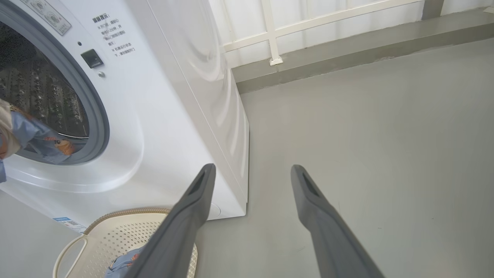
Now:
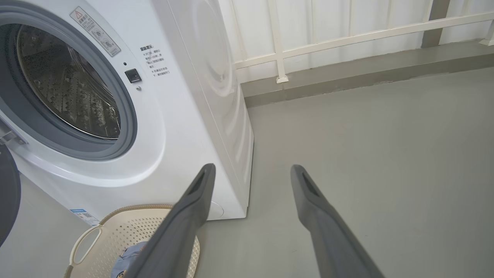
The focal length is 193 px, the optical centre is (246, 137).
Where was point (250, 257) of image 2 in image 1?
[253, 258]
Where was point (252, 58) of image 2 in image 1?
[242, 39]
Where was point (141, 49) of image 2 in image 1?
[94, 20]
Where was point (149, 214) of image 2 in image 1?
[138, 219]
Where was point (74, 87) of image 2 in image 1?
[39, 82]
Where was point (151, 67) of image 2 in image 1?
[110, 44]
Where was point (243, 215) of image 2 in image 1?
[242, 213]
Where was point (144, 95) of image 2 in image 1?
[109, 83]
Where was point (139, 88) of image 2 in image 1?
[101, 74]
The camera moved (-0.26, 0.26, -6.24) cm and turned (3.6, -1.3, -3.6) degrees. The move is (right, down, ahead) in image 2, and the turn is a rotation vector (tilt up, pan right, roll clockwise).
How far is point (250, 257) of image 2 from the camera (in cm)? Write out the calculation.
Match in image 1: (253, 258)
Lens distortion: small
Corrected for the turn = (253, 258) rotated by (-3.6, 1.3, 3.6) degrees = (249, 276)
Shift in y = 276 − 257 = 19 px
Pixels from centre = 276 − 137 = 139 px
Depth = (focal length × move down − pixels from centre × move ahead) ÷ shift = (193 × 0.26 − 139 × (-6.24)) ÷ 19 = (50.18 − (-867.36)) ÷ 19 = 917.54 ÷ 19 = 48.3 cm
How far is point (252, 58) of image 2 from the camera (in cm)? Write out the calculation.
Match in image 1: (242, 39)
Lens distortion: small
Corrected for the turn = (242, 39) rotated by (-3.6, 1.3, 3.6) degrees = (252, 54)
Shift in y = 54 − 58 = -4 px, too small to triangulate
Depth by eye ≈ 104.6 cm
